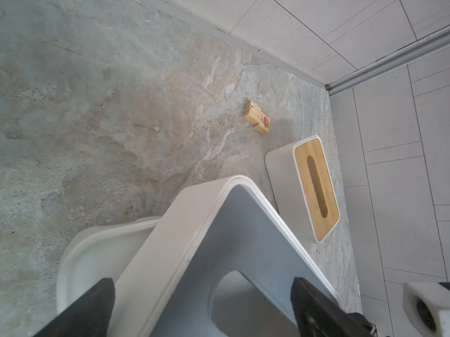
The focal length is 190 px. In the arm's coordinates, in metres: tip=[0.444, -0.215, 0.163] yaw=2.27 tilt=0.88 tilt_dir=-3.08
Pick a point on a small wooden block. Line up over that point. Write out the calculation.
Small wooden block: pixel (257, 117)
Going straight down, the gripper lands at: (128, 248)
Offset right in the image ≈ 0.209 m
Offset up in the image ≈ 0.203 m
Image right, in the arm's axes = (cos(yaw), sin(yaw)) = (cos(2.27), sin(2.27)) = (-0.644, 0.765)
Image up, in the arm's axes = (-sin(yaw), cos(yaw)) = (-0.765, -0.644)
Move = offset right · image right + offset up · image up = 0.209 · (-0.644, 0.765) + 0.203 · (-0.765, -0.644) = (-0.290, 0.029) m
Goal = tip + move = (0.444, -0.215) + (-0.290, 0.029) = (0.154, -0.186) m
Length of the move = √((-0.290)² + 0.029²) = 0.291 m
Lined up to begin with (within 0.02 m)? 0.291 ≥ 0.02, so no
